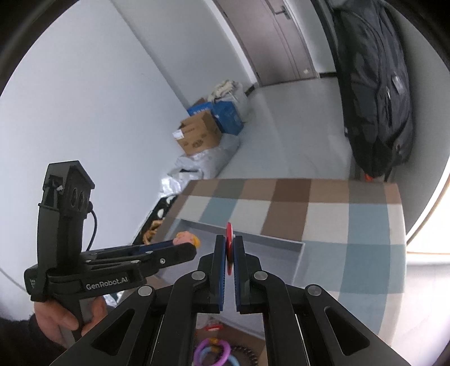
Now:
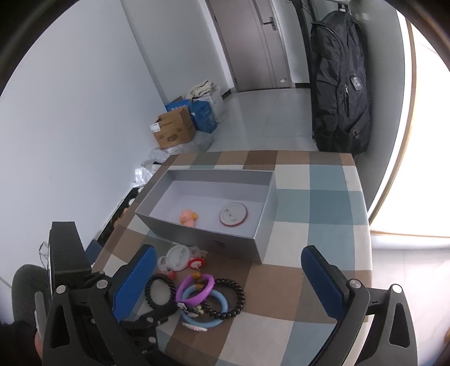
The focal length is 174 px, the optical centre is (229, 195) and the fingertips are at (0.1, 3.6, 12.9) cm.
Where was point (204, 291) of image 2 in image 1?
[220, 361]
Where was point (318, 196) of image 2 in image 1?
[355, 252]
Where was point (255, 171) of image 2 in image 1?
[282, 240]
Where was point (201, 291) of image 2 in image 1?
[218, 361]
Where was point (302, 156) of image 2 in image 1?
[340, 190]
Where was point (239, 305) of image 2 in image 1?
out of view
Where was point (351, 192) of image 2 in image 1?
[393, 246]
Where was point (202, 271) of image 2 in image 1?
[219, 336]
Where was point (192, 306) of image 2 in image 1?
out of view
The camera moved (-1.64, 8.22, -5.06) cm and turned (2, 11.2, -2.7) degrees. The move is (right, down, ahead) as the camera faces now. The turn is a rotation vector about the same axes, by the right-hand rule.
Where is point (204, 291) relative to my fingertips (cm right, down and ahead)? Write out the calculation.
In image 1: (220, 361)
Lens distortion: too large to triangulate
Depth by eye ~ 15.8 cm
Right of the camera ~ -2.6 cm
Down from the camera ~ 9.8 cm
Offset = (right, down, depth) - fingertips = (-2.6, 9.8, 15.8) - (0.1, 3.6, 12.9) = (-2.7, 6.2, 2.9) cm
Between the fingers? no
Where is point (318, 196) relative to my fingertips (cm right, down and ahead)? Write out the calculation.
In image 1: (355, 252)
Lens distortion: too large to triangulate
Depth by eye ~ 23.7 cm
Right of the camera ~ 13.3 cm
Down from the camera ~ 0.1 cm
Offset = (right, down, depth) - fingertips = (13.3, 0.1, 23.7) - (0.1, 3.6, 12.9) = (13.2, -3.5, 10.8) cm
Between the fingers? no
